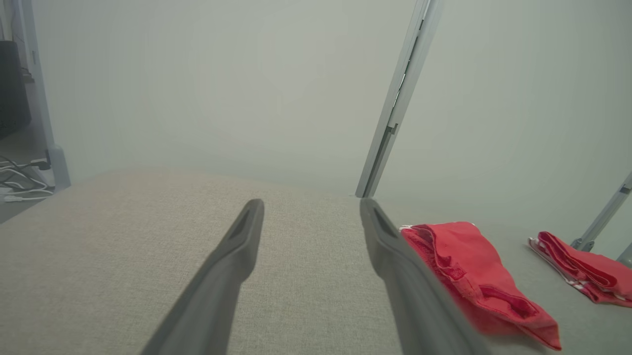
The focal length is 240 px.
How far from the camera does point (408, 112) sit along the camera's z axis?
0.74 meters

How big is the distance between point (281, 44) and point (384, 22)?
280 millimetres

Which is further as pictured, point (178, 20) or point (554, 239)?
point (178, 20)

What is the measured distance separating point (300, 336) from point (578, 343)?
337 mm

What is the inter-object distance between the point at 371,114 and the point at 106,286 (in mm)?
706

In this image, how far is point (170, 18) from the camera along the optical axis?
59.3 centimetres

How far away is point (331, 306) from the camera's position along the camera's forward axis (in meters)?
0.25

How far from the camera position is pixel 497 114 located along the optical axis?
74.8 cm

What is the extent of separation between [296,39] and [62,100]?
691 mm

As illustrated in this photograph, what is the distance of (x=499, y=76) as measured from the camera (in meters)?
0.70

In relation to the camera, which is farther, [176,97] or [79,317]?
[176,97]

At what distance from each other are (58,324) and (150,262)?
0.08 metres

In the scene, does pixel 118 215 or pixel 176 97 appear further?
pixel 176 97

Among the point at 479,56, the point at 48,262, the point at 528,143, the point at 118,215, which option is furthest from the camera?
the point at 528,143

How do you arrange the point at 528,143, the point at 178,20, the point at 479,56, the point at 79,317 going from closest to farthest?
1. the point at 79,317
2. the point at 178,20
3. the point at 479,56
4. the point at 528,143

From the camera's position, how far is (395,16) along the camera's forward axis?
0.62 metres

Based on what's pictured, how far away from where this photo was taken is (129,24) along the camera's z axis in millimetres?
592

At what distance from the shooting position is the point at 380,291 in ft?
0.90

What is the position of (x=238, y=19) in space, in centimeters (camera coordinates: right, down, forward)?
(-19.9, -42.9, 60.6)

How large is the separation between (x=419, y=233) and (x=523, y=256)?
287mm

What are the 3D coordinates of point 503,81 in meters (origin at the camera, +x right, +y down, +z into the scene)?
(0.563, -0.319, 0.705)

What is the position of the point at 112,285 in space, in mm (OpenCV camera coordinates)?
(-189, 92, 216)

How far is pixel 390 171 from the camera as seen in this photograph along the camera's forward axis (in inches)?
32.42
